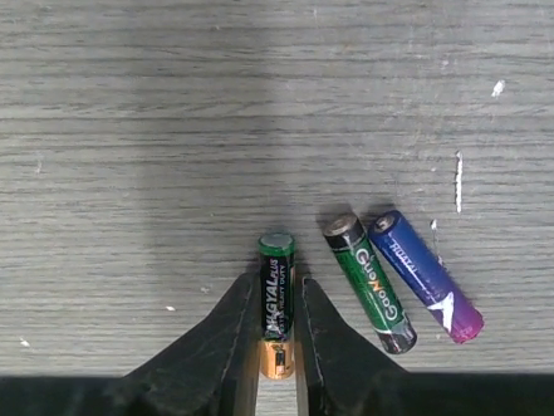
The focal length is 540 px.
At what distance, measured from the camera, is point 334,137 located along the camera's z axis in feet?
0.439

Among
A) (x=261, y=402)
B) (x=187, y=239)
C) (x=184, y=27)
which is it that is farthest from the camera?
(x=261, y=402)

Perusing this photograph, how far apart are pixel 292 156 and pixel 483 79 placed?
49mm

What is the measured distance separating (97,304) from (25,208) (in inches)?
1.30

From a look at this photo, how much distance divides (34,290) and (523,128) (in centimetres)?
13.6

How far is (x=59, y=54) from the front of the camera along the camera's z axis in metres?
0.125

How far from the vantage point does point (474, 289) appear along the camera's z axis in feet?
0.498

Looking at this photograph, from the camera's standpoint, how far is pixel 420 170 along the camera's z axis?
0.450 ft

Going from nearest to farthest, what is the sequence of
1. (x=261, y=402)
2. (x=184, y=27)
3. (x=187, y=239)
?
1. (x=184, y=27)
2. (x=187, y=239)
3. (x=261, y=402)

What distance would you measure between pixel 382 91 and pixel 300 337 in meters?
0.061

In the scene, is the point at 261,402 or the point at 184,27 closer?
the point at 184,27

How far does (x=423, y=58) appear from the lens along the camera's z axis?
0.413 ft

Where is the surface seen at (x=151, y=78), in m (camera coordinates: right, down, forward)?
(-0.029, -0.030, 0.128)

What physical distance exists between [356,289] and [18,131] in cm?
9.4

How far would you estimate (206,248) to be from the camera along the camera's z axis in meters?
0.146

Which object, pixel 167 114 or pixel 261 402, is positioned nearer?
pixel 167 114

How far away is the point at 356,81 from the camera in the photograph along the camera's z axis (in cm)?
12.8

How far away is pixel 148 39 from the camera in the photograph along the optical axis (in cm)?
12.4

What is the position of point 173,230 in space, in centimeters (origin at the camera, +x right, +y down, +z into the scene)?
(-2.7, 0.6, 14.4)

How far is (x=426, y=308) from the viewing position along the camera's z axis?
0.145m

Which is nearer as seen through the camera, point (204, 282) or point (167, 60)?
point (167, 60)

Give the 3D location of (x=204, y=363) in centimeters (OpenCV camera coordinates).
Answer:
(-1.1, 2.5, 8.5)
